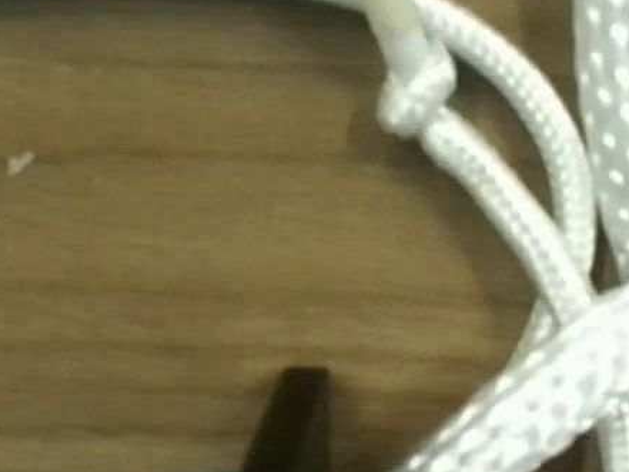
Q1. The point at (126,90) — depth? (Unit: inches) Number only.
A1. 6.1

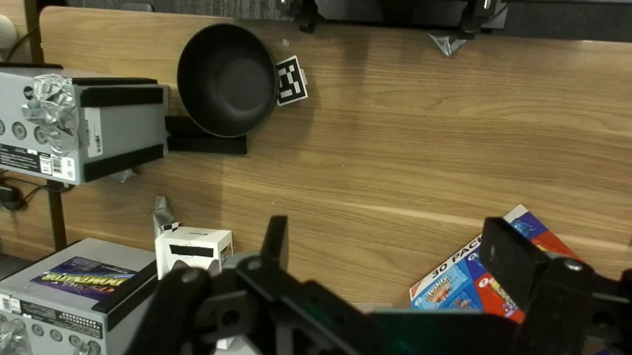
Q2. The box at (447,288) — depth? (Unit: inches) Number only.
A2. 23.4

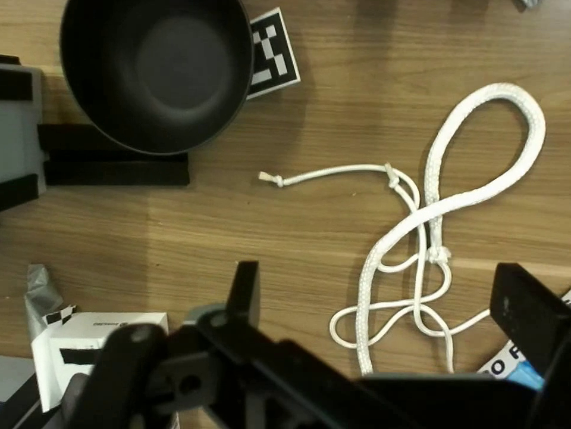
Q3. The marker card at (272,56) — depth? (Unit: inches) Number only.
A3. 16.4

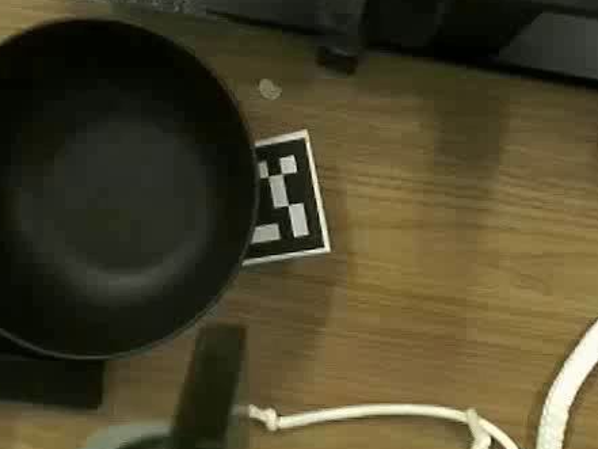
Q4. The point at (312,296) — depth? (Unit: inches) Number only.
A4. 22.4

